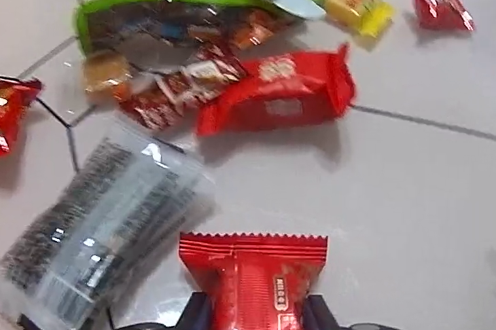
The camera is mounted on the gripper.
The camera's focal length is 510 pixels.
In the image, does the red candy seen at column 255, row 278 appear up or down from the red sweet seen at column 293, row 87? Down.
Would the red sweet be too wide to fit between fingers spread 3 in apart? Write 1 for yes and 0 for no. 0
